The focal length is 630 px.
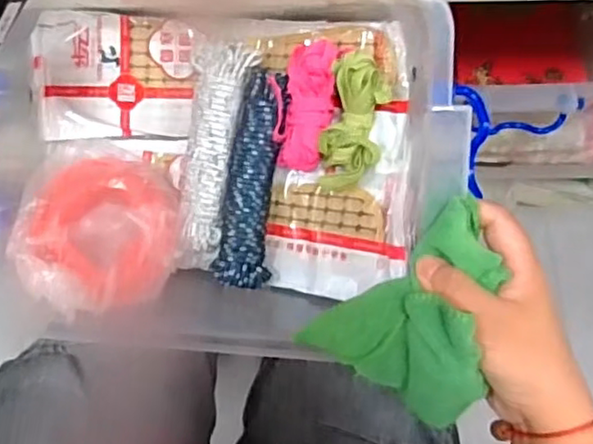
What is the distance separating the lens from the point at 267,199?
0.488 m

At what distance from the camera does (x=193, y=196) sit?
476mm

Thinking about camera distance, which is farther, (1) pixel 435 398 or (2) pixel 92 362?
(2) pixel 92 362

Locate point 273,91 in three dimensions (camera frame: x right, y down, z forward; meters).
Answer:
(-0.019, -0.097, 0.454)

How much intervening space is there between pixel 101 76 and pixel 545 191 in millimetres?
761

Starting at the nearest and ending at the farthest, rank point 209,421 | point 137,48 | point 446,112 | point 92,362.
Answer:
point 446,112 < point 137,48 < point 92,362 < point 209,421

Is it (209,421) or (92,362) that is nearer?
(92,362)

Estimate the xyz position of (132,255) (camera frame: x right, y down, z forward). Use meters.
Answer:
(-0.118, 0.022, 0.442)

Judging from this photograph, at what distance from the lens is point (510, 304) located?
39.4 cm

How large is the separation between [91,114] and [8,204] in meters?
0.098

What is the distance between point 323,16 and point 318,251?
0.578 feet

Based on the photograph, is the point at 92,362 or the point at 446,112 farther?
the point at 92,362

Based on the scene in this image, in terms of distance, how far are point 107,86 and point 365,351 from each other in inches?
10.56

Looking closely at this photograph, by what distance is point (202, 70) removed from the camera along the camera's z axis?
468mm

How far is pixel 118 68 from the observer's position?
0.468m

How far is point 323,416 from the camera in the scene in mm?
521

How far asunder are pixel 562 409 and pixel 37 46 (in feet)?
1.339

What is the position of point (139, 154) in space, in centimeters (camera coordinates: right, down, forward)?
(-12.9, -5.6, 49.8)

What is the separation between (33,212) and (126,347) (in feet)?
0.486

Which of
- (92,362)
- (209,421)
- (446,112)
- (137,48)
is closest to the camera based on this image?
(446,112)

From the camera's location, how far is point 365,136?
441 millimetres

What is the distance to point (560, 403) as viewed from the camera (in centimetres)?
38.6

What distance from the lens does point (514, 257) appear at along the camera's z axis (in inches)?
15.84
